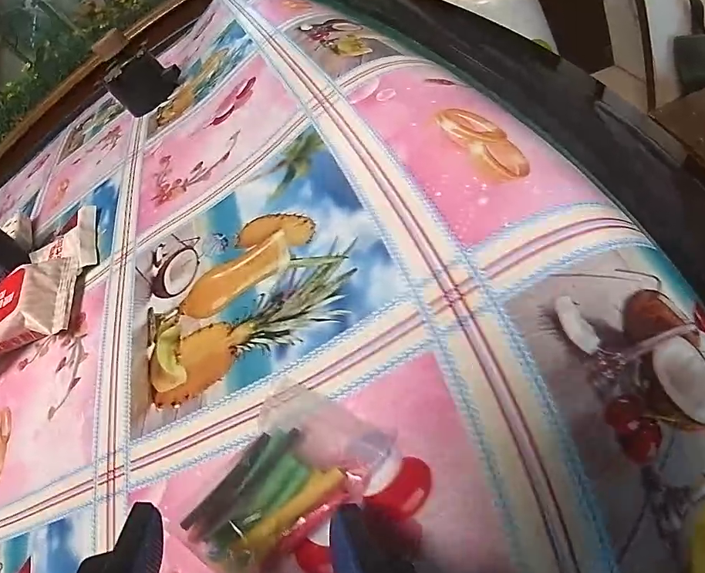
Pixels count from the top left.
**Question:** Could you estimate how far the surface at (405, 277) is from the camera?
**Answer:** 0.155 meters

**Question:** what depth is the surface at (565, 435) at
**Answer:** 0.104 meters

**Question:** How much farther from the viewer is the surface at (212, 392) than the surface at (399, 436)?
**Answer:** 0.042 meters

**Question:** How far is the surface at (570, 140) from me, looking through this camera?
**Answer:** 0.176 meters

